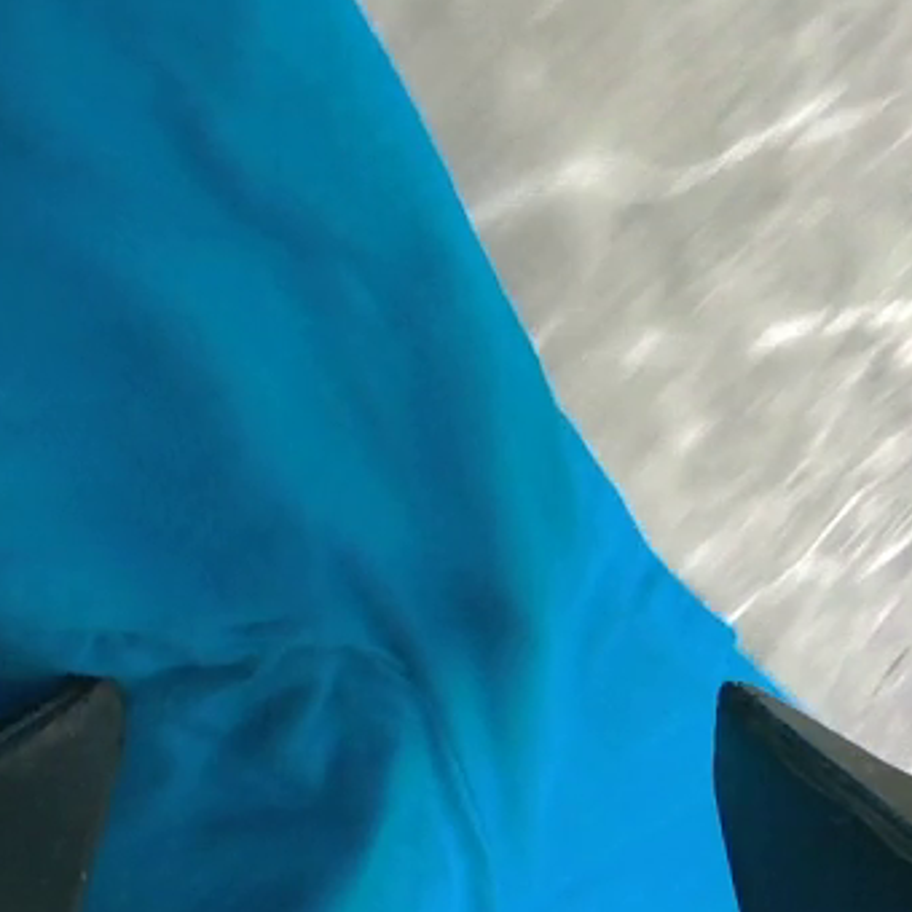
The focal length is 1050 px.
The sideways correction needed to align the end effector with the blue cloth at 57,328 is 1.6 inches left.
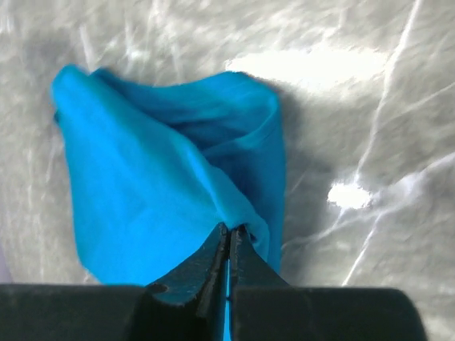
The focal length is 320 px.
The sideways correction needed to align the end effector with the blue cloth at 206,132 is 0.8 inches left.
